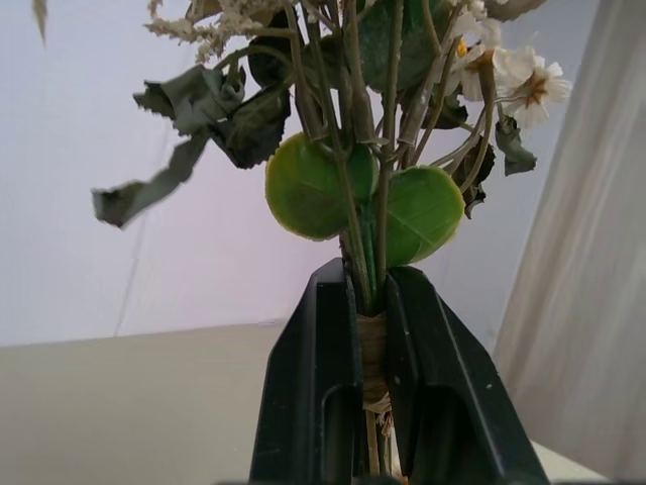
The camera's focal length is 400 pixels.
Question: Tell me the distance from the viewpoint to the spot at [156, 333].
Answer: Looks like 0.628 metres.

Question: Let me know the depth of the spot at [554, 204].
Answer: About 1.030 metres from the camera.

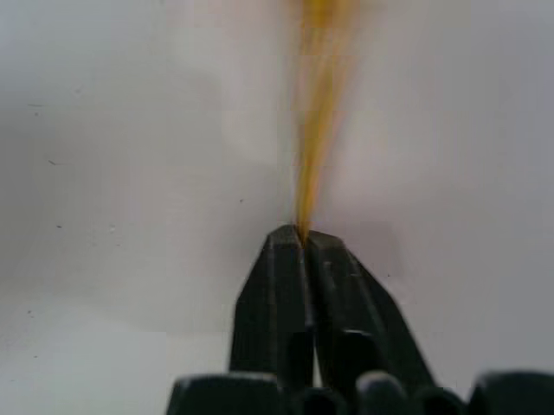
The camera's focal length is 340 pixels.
Question: Tell me the distance from the viewpoint to the spot at [293, 223].
Answer: Looks like 0.111 metres.

Question: Let me know the depth of the spot at [344, 251].
Answer: About 0.079 metres from the camera.

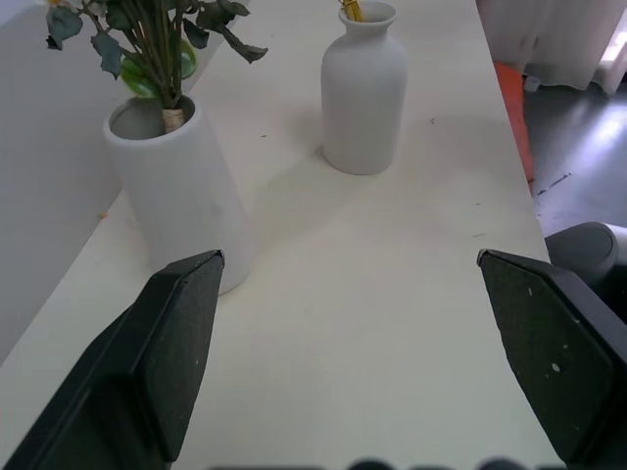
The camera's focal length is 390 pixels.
Question: Tell me the distance from the viewpoint to the spot at [96, 16].
Answer: Looks like 0.184 metres.

Question: Let me know the depth of the spot at [327, 250].
Answer: About 0.324 metres from the camera.

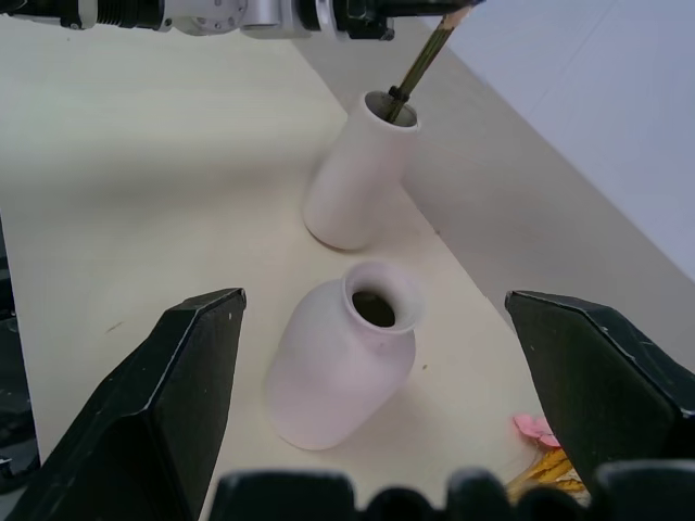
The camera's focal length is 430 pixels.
Question: Tell me the distance from the viewpoint to the spot at [387, 392].
Answer: Looks like 0.249 metres.

Question: Let me know the depth of the spot at [315, 441].
Answer: About 0.289 metres from the camera.

